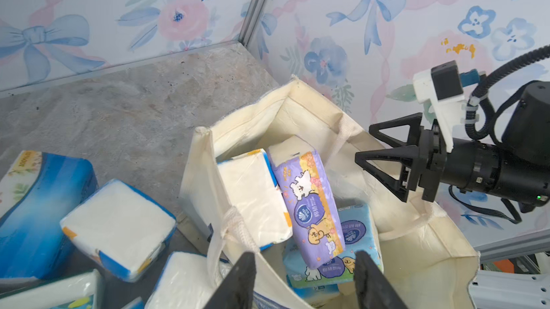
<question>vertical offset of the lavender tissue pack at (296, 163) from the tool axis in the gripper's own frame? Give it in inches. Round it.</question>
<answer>2 inches down</answer>
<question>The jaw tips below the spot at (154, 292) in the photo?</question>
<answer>nope</answer>
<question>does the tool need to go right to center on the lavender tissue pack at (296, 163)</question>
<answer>nope</answer>
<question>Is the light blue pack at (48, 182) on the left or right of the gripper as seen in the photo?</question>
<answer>left</answer>
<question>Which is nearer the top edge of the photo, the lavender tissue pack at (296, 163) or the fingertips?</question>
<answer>the lavender tissue pack at (296, 163)</answer>
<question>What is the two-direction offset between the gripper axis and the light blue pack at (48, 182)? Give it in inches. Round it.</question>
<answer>12 inches left, 3 inches down</answer>
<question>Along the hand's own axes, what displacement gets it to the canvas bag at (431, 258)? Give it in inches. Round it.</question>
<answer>7 inches right, 8 inches down, 6 inches forward</answer>
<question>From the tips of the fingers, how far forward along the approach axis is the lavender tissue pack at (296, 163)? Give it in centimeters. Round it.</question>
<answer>~14 centimeters</answer>
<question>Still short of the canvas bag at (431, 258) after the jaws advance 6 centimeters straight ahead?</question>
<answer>yep</answer>
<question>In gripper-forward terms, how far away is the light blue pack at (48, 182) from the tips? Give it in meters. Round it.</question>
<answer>~0.15 meters</answer>
